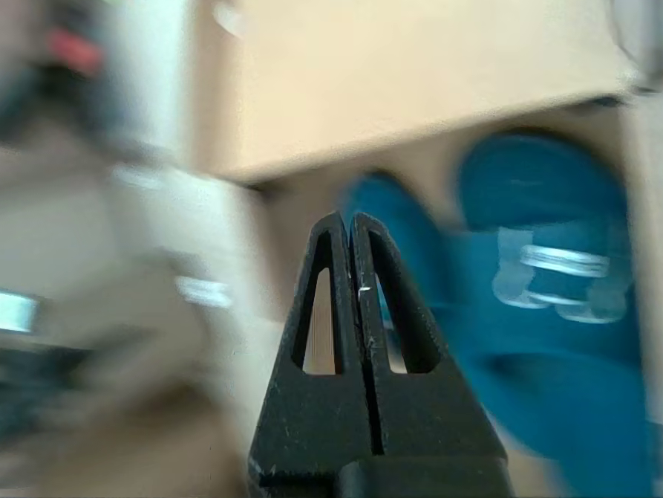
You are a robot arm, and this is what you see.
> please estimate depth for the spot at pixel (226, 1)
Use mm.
It's roughly 430 mm from the lens.
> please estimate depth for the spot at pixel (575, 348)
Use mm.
It's roughly 335 mm from the lens.
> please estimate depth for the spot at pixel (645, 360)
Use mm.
It's roughly 316 mm from the lens.
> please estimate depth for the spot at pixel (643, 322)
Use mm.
It's roughly 310 mm from the lens.
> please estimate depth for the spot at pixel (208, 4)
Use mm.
It's roughly 427 mm from the lens.
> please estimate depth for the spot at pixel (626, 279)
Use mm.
It's roughly 309 mm from the lens.
